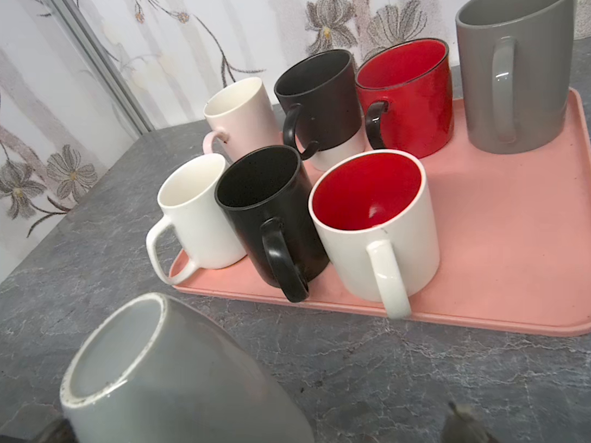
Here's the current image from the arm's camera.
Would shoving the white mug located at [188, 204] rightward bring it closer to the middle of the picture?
yes
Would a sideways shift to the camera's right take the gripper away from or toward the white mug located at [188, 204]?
away from
